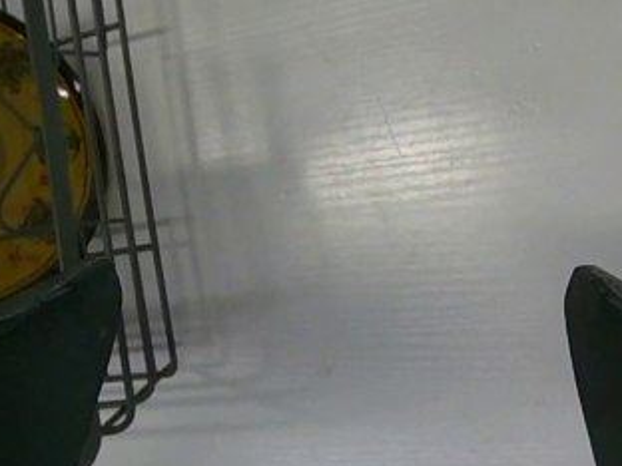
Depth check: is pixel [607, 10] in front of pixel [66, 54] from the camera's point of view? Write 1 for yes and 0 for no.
1
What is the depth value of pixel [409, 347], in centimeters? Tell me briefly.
Around 35.7 cm.
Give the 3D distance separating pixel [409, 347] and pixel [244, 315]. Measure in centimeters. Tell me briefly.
roughly 8.5 cm
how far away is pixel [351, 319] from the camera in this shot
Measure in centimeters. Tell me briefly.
Its depth is about 36.8 cm.
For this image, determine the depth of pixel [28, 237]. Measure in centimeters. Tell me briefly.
Pixel [28, 237] sits about 38.1 cm away.
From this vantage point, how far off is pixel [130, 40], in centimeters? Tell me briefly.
Somewhere near 40.3 cm.
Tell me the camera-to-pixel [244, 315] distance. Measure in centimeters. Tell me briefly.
Pixel [244, 315] sits about 39.0 cm away.
